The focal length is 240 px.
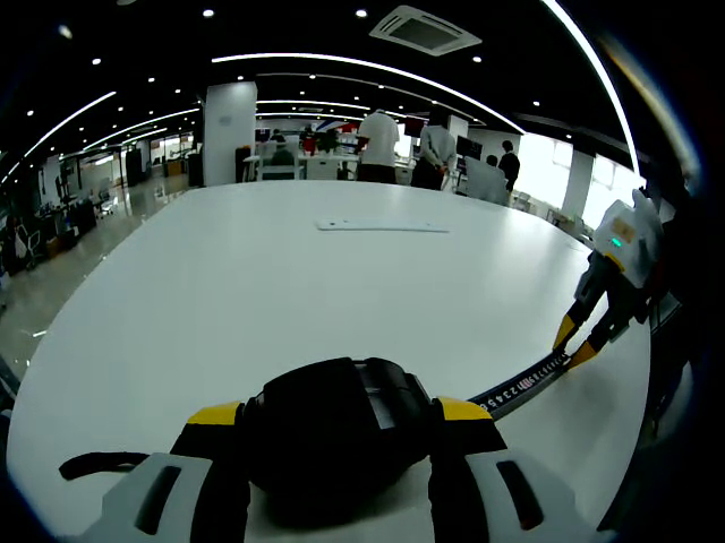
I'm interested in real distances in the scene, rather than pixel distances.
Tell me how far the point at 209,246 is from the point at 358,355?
0.30 meters

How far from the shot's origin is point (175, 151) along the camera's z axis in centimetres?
390.6

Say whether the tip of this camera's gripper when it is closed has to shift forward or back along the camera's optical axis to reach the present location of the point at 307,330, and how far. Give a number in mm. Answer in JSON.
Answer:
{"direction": "forward", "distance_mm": 94}

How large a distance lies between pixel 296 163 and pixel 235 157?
289.0 cm

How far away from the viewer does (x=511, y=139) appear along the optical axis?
444.8 cm

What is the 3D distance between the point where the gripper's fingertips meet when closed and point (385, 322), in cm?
12.0

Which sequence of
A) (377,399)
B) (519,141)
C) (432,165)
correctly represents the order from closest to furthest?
1. (377,399)
2. (432,165)
3. (519,141)

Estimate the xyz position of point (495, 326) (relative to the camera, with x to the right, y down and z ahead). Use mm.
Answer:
(166, 45, 238)

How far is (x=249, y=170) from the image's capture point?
2833mm

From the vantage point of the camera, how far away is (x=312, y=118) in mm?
5454

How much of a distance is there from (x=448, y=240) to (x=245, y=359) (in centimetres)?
42.8

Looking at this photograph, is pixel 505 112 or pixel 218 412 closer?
pixel 218 412

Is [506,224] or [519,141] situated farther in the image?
[519,141]

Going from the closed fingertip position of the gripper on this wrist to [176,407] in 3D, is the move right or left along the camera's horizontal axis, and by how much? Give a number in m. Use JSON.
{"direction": "left", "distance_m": 0.129}

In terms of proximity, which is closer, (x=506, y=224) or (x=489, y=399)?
(x=489, y=399)

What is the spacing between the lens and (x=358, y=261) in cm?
33.2

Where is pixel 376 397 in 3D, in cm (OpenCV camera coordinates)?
(0.9, 3.8, 7.7)

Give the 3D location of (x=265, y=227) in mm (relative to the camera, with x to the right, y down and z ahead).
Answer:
(-154, -108, 408)

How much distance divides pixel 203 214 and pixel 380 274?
0.44 metres

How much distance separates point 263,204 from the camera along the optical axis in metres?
0.55

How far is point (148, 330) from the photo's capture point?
0.571 ft

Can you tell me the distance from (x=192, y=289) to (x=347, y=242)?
0.797ft

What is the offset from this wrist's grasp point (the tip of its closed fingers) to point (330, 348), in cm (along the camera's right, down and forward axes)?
(-2.1, -0.7, 8.0)

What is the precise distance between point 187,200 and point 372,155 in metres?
2.39

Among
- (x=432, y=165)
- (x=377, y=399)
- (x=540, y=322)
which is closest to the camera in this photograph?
(x=377, y=399)

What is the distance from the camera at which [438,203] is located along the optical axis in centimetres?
79.7

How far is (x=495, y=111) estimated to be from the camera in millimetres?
3743
